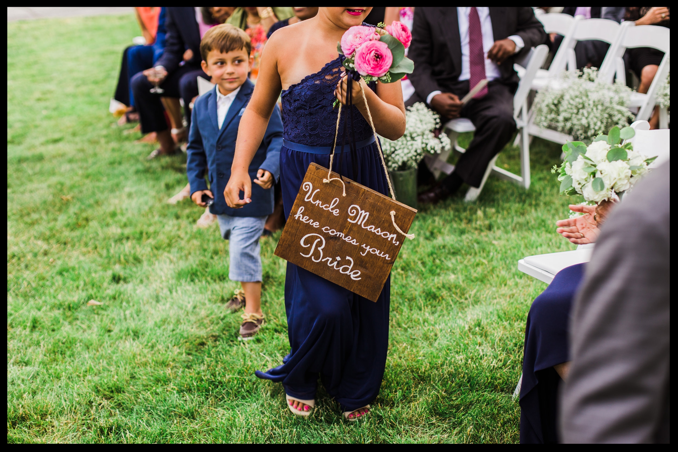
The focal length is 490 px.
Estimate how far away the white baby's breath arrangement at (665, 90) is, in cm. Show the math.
Edge pixels: (668, 73), (668, 110)
Real span ≈ 35.8 cm
Span in the image = 110 - 73 = 37 px
Depth = focal length * real span / span in the image = 490 * 35.8 / 37 = 474.1 cm
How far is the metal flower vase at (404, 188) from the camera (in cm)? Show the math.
Edge pixels: (414, 168), (414, 208)
Real span ≈ 35.2 cm
Span in the image = 208 - 168 = 40 px
Depth = focal length * real span / span in the image = 490 * 35.2 / 40 = 431.2 cm
